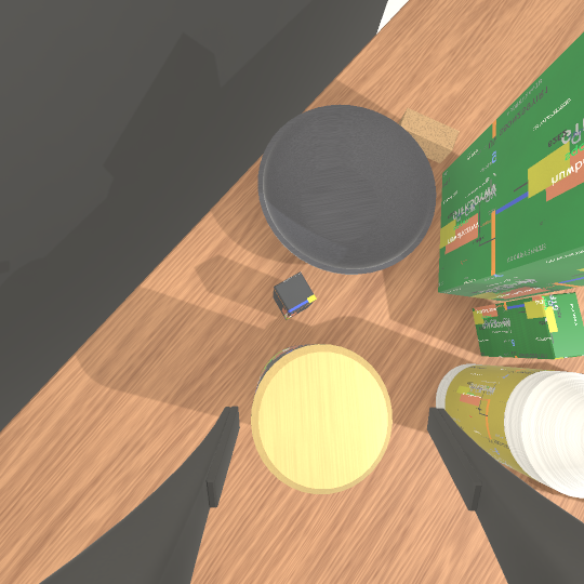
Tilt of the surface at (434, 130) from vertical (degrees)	90°
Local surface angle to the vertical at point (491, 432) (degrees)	0°
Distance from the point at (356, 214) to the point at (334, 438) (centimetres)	20.1 centimetres
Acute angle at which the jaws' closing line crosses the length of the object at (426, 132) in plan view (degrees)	23°
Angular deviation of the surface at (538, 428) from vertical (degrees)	38°
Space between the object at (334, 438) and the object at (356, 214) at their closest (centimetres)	5.8 centimetres
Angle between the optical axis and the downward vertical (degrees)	10°
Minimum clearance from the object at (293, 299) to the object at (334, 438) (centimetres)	2.2 centimetres
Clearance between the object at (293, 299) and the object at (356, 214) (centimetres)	1.3 centimetres
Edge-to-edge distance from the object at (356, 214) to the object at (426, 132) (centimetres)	1.7 centimetres
